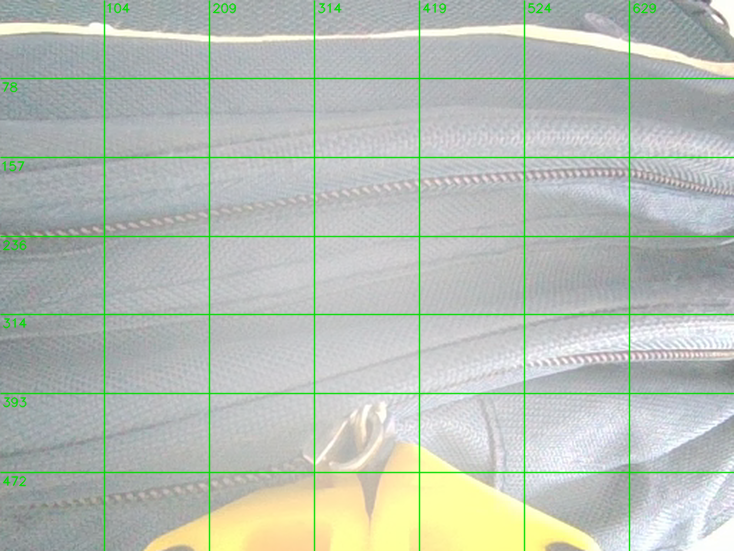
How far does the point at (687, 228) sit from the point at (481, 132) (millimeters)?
58 mm
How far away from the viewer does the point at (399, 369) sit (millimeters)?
92 mm
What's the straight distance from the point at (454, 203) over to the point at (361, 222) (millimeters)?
18 mm
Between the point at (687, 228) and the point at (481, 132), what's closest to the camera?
The point at (481, 132)
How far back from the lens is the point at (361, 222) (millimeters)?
97 mm
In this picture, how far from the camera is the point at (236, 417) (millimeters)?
84 mm
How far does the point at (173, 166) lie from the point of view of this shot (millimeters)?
84 mm
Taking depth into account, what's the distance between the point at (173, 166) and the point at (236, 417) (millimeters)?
39 mm
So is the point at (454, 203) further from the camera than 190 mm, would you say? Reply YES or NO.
NO
